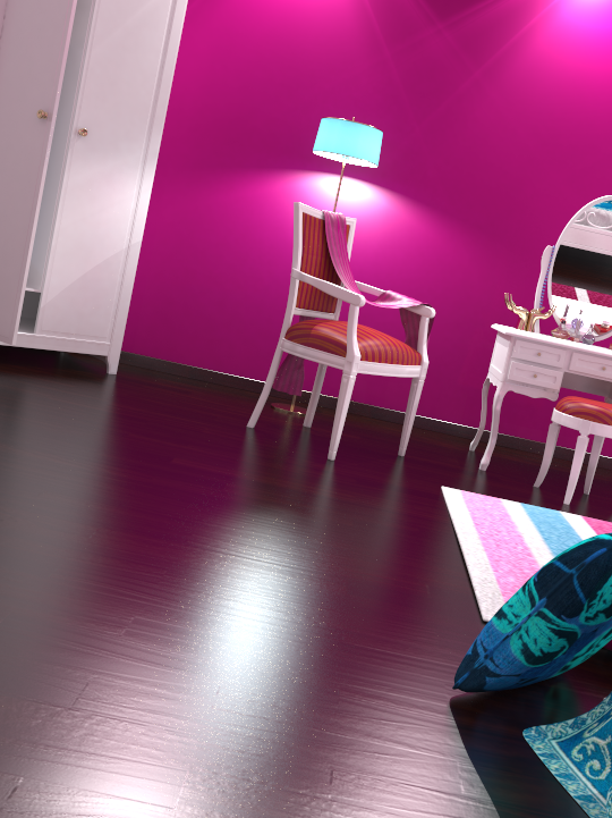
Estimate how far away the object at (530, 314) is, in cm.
447.6
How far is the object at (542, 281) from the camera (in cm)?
455.6
